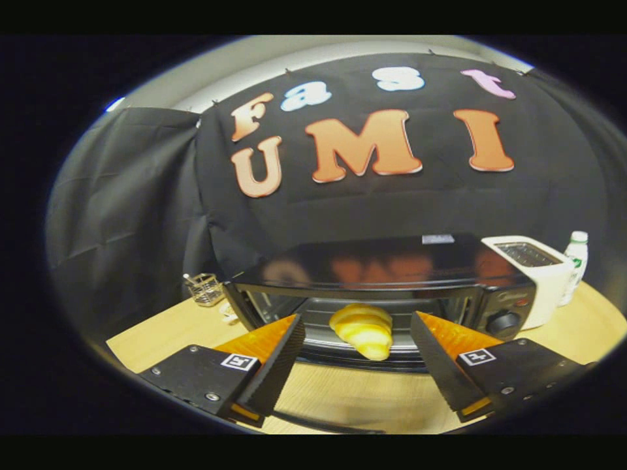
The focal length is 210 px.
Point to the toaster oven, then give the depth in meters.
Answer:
(383, 286), 0.175 meters

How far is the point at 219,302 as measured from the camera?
560mm

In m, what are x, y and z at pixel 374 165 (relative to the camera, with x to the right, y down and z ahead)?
(0.196, -0.273, 0.666)

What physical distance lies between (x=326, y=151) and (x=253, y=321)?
2.182 ft

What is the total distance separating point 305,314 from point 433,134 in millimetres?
703

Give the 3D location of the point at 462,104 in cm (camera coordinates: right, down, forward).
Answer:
(47.3, -53.9, 46.6)

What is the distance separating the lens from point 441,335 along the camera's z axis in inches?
3.70

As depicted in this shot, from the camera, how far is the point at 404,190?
0.65 metres

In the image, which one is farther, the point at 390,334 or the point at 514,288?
the point at 390,334

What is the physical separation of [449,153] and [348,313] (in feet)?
2.15

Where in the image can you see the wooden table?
(350, 399)

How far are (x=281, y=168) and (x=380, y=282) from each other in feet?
2.44

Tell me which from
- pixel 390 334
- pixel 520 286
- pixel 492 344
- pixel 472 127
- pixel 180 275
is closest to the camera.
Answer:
pixel 492 344

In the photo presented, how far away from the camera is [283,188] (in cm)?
83.3

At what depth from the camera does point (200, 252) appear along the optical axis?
0.96m

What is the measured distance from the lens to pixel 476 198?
0.55m

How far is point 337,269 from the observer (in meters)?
0.24

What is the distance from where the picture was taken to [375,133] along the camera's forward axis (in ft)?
2.07

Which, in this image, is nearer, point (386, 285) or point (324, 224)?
point (386, 285)
